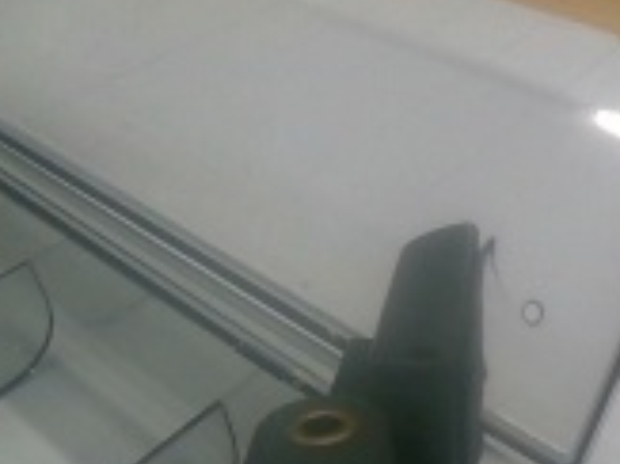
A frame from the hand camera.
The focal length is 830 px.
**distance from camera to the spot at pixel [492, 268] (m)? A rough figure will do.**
around 0.09 m

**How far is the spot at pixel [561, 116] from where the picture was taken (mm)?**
around 90 mm

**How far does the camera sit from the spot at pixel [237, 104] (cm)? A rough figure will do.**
around 13 cm

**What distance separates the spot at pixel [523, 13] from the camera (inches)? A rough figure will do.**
around 4 in

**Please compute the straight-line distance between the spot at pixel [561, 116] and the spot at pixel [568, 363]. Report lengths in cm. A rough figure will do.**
around 3 cm

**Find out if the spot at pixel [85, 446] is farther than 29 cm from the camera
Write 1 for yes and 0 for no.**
0

